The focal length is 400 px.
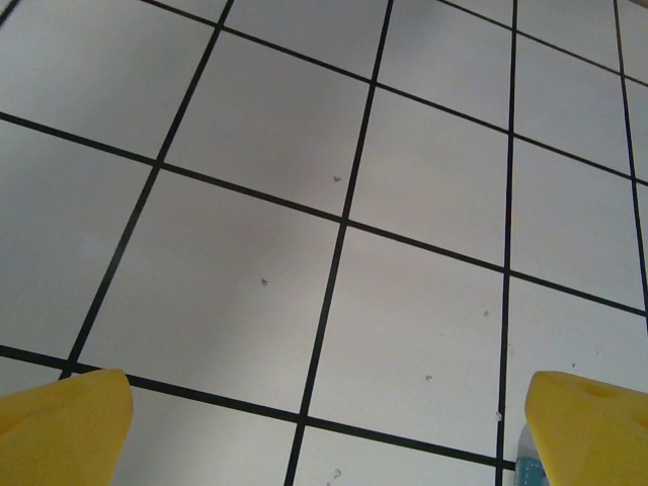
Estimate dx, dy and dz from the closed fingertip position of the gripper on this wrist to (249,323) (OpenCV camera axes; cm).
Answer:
(-3.5, 0.2, 9.2)

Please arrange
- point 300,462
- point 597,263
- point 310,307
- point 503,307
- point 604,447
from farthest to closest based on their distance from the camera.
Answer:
1. point 597,263
2. point 503,307
3. point 310,307
4. point 300,462
5. point 604,447

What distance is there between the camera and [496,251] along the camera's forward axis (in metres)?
0.233

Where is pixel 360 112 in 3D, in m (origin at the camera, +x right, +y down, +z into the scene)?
(0.024, -0.080, 0.243)

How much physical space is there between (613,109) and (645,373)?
7.68 inches

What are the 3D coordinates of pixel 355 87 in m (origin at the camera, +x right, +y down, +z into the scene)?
(0.021, -0.098, 0.248)

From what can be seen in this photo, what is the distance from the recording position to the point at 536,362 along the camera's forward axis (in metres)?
0.215

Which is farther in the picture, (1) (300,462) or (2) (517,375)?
(2) (517,375)

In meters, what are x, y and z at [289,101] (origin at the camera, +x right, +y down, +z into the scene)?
(-0.019, -0.083, 0.233)

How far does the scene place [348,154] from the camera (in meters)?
0.230

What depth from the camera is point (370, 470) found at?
17.7cm

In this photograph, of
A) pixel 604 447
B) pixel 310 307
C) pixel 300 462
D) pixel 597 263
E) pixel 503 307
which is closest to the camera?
pixel 604 447

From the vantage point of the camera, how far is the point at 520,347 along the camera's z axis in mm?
216

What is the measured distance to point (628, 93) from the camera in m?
0.314

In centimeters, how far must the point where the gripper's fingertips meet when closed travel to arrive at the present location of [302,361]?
9.5

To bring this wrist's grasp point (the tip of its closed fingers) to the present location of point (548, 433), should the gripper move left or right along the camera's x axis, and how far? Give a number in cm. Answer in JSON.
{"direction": "right", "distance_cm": 4.8}

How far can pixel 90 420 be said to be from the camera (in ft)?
0.258

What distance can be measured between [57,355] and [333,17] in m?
0.250

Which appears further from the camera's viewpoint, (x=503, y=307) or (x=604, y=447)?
(x=503, y=307)

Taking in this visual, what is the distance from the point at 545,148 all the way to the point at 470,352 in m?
0.157

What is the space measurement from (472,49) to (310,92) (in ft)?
0.443

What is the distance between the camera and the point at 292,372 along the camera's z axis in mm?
183

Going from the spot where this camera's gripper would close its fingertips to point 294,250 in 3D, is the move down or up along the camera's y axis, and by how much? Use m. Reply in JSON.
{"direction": "up", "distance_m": 0.031}

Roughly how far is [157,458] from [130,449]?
0.44 inches

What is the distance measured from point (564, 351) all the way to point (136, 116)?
0.264 metres

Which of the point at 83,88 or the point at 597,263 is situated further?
the point at 597,263

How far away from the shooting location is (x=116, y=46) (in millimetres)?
217
